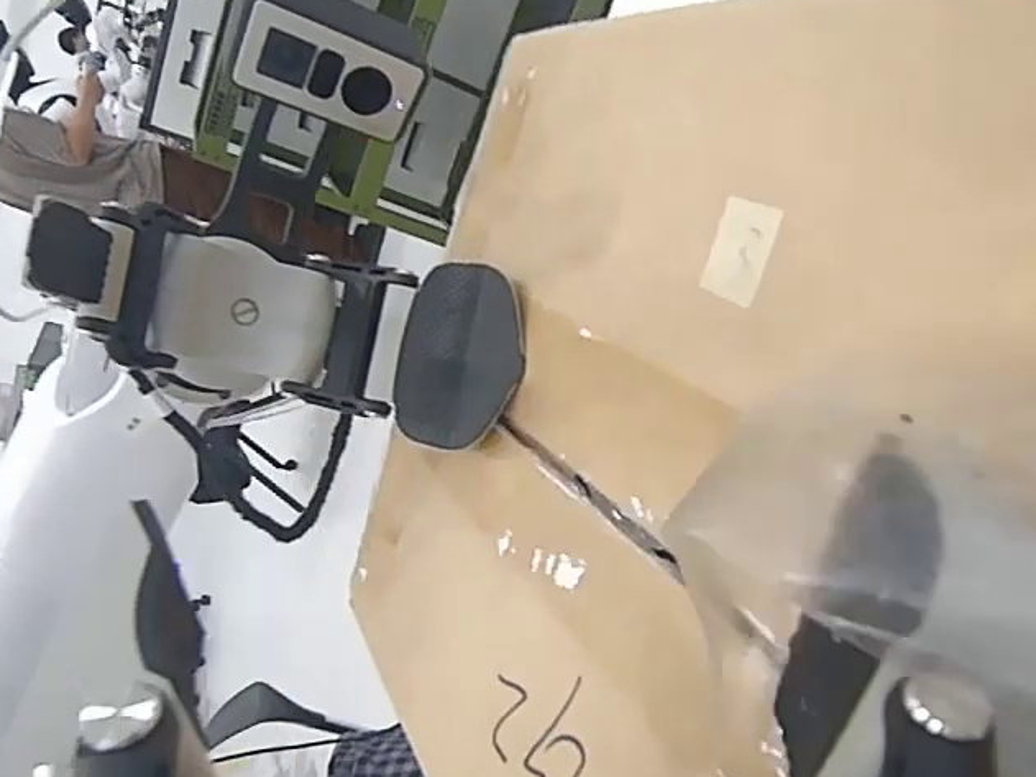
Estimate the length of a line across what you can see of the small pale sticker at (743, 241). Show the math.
Real size ≈ 2.1 cm
Opposite edges: (724, 298), (757, 202)
Size in the image = sqrt((757 - 724)^2 + (298 - 202)^2) = 102 px
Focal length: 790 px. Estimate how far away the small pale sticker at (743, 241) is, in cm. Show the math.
Distance from the camera = focal length * real size / size in the image = 790 * 2.1 / 102 = 16.3 cm
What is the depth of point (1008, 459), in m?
0.104
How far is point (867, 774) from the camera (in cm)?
7.4
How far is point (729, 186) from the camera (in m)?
0.168
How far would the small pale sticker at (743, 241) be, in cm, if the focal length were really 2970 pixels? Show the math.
Distance from the camera = focal length * real size / size in the image = 2970 * 2.1 / 102 = 61.1 cm
